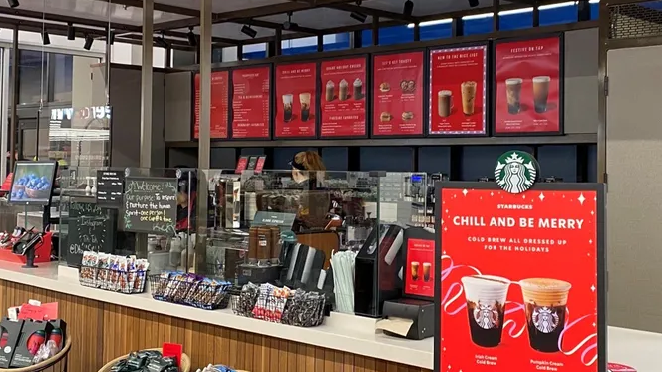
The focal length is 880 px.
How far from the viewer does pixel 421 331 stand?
383 cm

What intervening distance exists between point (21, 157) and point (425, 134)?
442 centimetres

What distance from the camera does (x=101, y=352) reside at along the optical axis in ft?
18.2

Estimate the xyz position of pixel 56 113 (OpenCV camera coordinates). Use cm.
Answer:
(-227, -61, 755)

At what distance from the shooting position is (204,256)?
498 cm

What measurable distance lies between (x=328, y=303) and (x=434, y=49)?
387cm

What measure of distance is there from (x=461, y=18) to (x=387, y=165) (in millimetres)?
1588

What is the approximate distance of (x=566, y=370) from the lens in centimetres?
281

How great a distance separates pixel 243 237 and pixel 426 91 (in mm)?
3462

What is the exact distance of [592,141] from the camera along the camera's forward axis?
6.30 metres

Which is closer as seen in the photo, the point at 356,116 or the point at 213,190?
the point at 213,190

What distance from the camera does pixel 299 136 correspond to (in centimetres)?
893

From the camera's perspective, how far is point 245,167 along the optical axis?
911 cm

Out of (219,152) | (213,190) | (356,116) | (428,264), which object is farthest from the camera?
(219,152)

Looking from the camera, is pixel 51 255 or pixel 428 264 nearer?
pixel 428 264

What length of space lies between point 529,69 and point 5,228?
4.29 metres

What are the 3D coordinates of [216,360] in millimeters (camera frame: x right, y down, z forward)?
(-587, 907, 4727)

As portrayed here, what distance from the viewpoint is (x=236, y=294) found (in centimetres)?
468

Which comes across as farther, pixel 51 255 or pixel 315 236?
pixel 51 255

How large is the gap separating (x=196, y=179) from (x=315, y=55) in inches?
153

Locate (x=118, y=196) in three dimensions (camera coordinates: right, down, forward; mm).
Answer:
(-1298, 62, 5567)

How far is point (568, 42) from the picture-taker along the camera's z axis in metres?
6.50

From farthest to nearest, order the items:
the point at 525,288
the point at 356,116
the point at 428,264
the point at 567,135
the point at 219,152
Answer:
the point at 219,152, the point at 356,116, the point at 567,135, the point at 428,264, the point at 525,288
